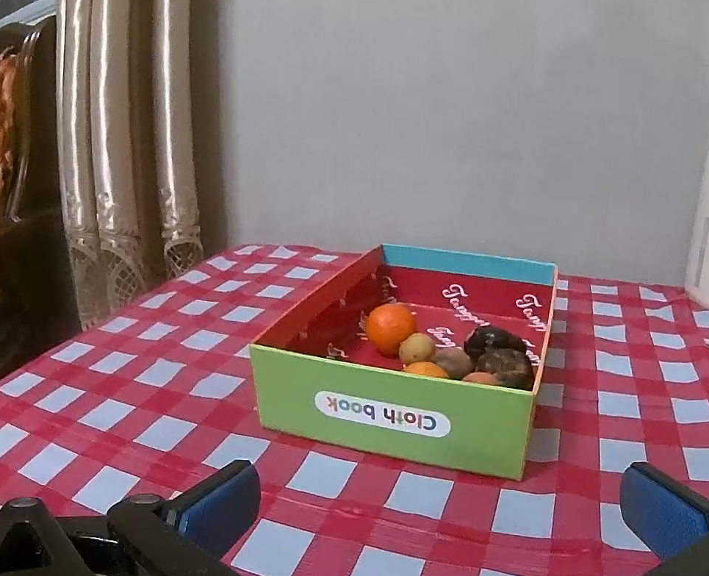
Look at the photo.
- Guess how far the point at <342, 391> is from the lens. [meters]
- Roughly 0.30 meters from the viewpoint.
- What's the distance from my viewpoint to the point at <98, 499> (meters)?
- Its depth is about 0.27 meters.
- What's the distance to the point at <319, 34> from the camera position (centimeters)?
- 70 centimeters or so.
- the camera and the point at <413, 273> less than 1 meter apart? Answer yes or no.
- Yes
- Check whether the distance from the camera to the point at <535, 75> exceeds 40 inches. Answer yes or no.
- No
